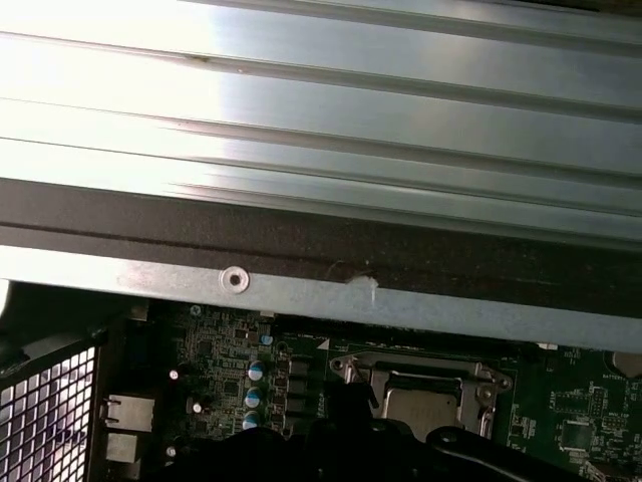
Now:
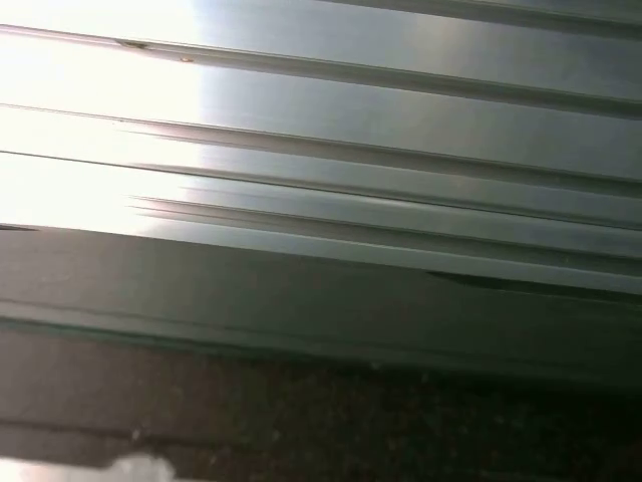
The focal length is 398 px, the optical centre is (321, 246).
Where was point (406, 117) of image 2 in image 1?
[427, 120]
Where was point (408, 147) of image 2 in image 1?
[429, 145]
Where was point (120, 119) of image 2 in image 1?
[184, 122]
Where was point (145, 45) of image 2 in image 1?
[208, 59]
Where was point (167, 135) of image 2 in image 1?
[223, 134]
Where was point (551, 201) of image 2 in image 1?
[551, 192]
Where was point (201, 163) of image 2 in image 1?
[252, 158]
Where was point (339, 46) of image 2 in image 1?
[371, 60]
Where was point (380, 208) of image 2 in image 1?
[404, 197]
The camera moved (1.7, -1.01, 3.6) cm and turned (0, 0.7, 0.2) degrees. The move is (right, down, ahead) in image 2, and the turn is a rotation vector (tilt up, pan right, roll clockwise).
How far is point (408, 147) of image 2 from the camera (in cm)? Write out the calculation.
Same point in image 1: (429, 145)
Lens distortion: small
Without the rotation = (429, 145) rotated by (0, -0.7, -0.2) degrees = (423, 145)
Disparity in x = 423 - 408 = 15 px
Pixels from centre = 423 - 321 = 102 px
Depth = (focal length × move right - pixels from centre × move ahead) / disparity = (398 × 1.7 - 102 × 3.6) / 15 = (676.6 - 367.2) / 15 = 309.4 / 15 = 20.6 cm
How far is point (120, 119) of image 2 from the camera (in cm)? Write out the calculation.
Same point in image 1: (184, 122)
Lens distortion: small
Without the rotation = (184, 122) rotated by (0, -0.7, -0.2) degrees = (178, 122)
Disparity in x = 178 - 120 = 58 px
Pixels from centre = 178 - 321 = -143 px
Depth = (focal length × move right - pixels from centre × move ahead) / disparity = (398 × 1.7 - (-143) × 3.6) / 58 = (676.6 - (-514.8)) / 58 = 1191.4 / 58 = 20.5 cm
